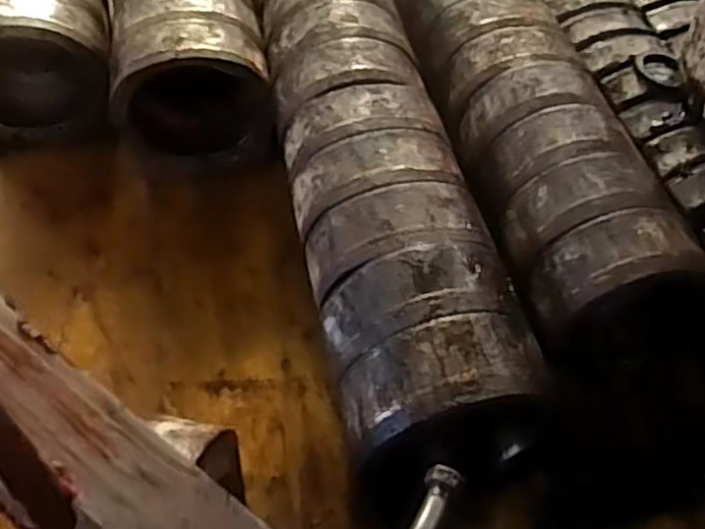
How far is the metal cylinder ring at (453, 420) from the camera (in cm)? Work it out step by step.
Opposite edges: (349, 446), (542, 356)
True size: about 23.1 cm
Apparent size = sqrt((542 - 349)^2 + (446 - 356)^2) = 213 px
Focal length: about 720 px
Depth = focal length * true size / apparent size = 720 * 23.1 / 213 = 78.1 cm
